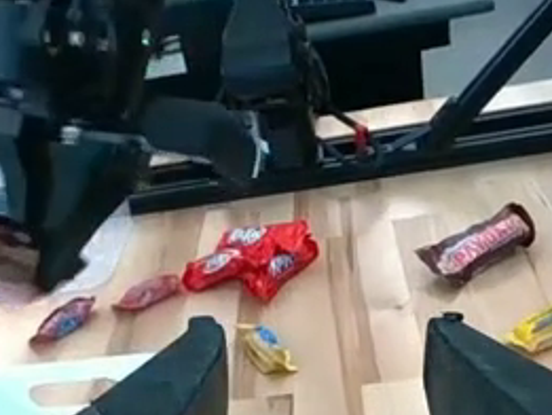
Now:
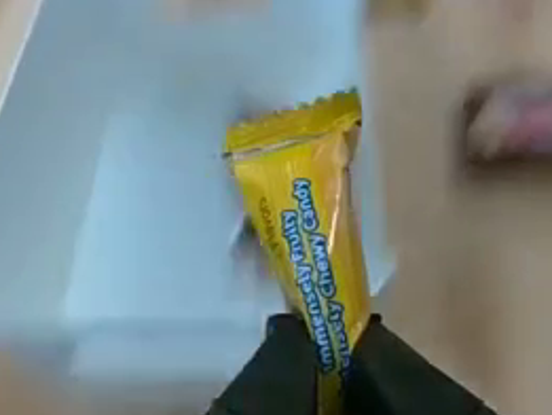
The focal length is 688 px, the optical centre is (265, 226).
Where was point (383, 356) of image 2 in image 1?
on the gripper
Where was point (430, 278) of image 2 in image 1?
out of view
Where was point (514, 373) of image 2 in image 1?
out of view
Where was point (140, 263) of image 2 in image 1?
out of view
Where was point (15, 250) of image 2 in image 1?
out of view
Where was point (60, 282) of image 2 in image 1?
out of view
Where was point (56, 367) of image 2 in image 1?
out of view
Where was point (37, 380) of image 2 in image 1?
out of view
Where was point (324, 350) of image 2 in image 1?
on the gripper
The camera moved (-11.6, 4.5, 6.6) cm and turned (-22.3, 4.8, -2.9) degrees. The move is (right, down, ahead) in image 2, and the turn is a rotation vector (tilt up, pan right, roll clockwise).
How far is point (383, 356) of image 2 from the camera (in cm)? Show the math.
In image 1: it moves with the camera, so can't triangulate
Estimated depth ≈ 9.0 cm
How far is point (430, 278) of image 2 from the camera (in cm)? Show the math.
In image 1: out of view, so can't triangulate
Estimated depth ≈ 28.5 cm
